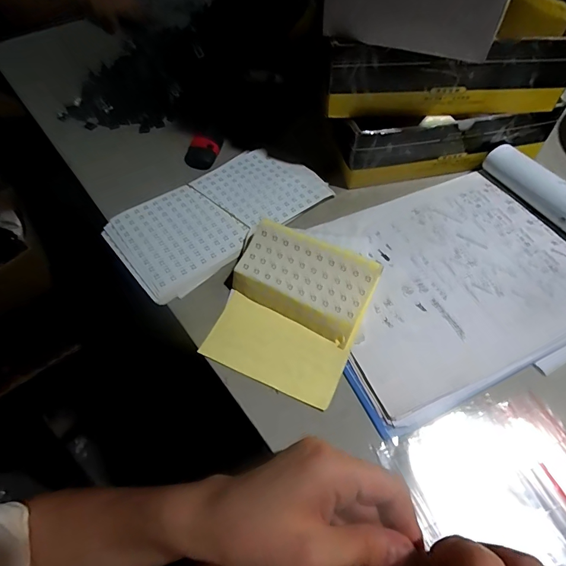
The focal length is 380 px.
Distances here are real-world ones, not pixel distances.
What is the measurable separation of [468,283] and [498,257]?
48 mm

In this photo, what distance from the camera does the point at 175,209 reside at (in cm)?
42.6

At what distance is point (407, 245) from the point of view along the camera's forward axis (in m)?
0.402

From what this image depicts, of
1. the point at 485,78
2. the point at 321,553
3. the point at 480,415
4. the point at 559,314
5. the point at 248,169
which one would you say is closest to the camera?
the point at 321,553

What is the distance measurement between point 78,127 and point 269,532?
54.1 centimetres

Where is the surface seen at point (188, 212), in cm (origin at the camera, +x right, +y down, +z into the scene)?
(-10.6, -7.9, 42.7)

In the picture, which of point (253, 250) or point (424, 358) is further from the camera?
point (253, 250)

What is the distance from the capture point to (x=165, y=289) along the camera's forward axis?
0.373m

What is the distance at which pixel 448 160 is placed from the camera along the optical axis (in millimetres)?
450

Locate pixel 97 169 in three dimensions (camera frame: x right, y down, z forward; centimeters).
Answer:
(-26.3, -16.0, 54.2)

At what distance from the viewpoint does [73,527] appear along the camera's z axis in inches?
11.36

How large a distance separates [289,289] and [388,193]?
19.7cm

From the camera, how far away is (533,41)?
14.07 inches

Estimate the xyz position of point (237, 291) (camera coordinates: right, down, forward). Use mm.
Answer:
(-45, 8, 372)

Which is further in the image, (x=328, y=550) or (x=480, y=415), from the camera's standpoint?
(x=480, y=415)

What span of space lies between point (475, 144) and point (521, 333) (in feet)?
0.747

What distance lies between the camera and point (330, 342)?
338 millimetres

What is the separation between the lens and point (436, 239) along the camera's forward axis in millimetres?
404

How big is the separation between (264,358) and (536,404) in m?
0.225

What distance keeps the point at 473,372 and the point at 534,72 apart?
30.2 centimetres

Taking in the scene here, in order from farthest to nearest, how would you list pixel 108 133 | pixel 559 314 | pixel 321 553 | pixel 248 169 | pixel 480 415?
pixel 108 133 → pixel 248 169 → pixel 559 314 → pixel 480 415 → pixel 321 553

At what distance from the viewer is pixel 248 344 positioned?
0.346 m

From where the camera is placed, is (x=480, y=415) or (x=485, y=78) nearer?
(x=480, y=415)
